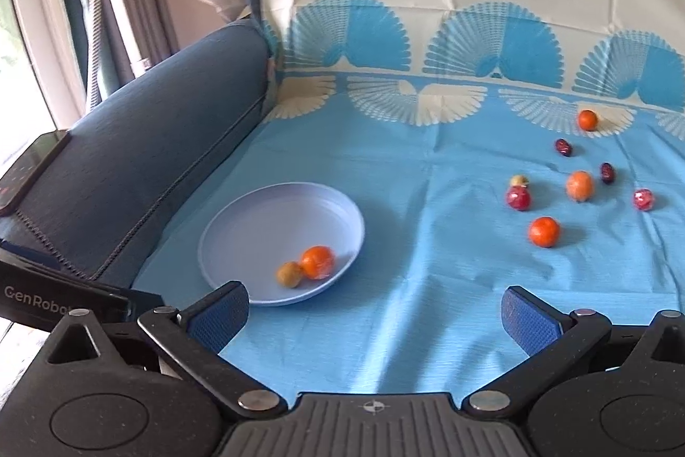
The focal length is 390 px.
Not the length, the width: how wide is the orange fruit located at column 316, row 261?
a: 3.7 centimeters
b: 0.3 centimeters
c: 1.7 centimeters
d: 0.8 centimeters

a

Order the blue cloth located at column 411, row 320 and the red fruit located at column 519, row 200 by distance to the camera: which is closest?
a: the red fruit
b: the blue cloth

b

